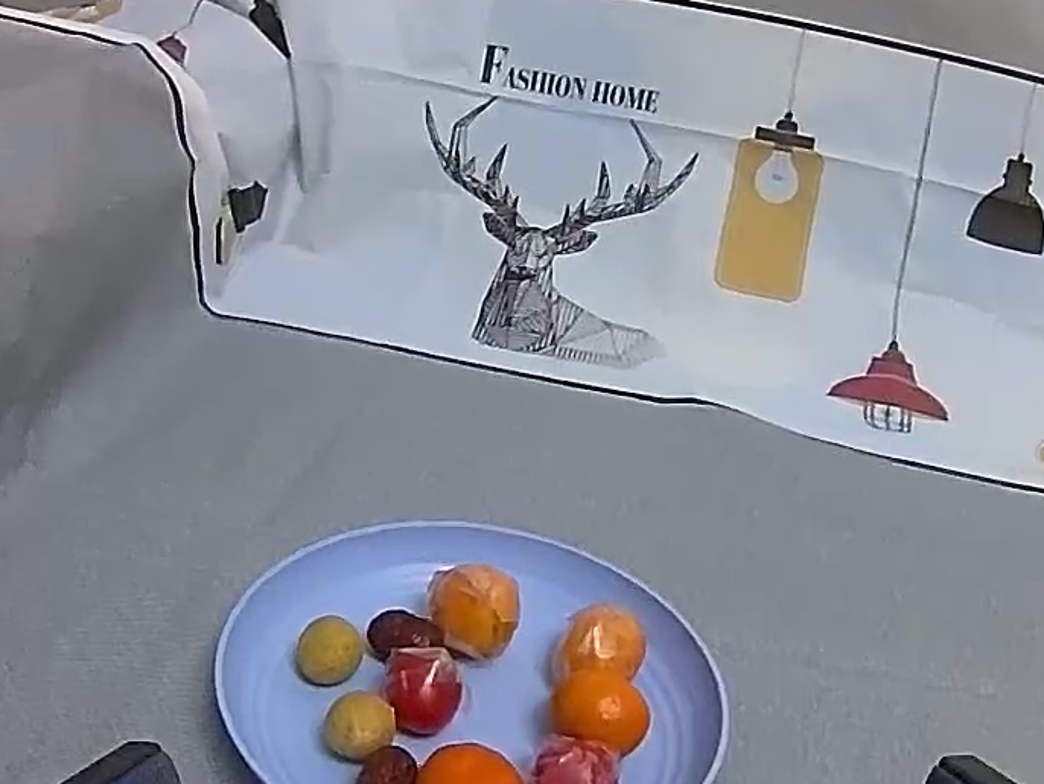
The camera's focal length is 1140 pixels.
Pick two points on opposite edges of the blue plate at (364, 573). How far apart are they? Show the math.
Actual span: about 19.6 cm
Edge pixels: (216, 654), (722, 755)
Span in the image = sqrt((722 - 216)^2 + (755 - 654)^2) = 516 px
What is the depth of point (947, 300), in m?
0.74
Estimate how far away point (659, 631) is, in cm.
47.8
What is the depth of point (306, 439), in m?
0.60
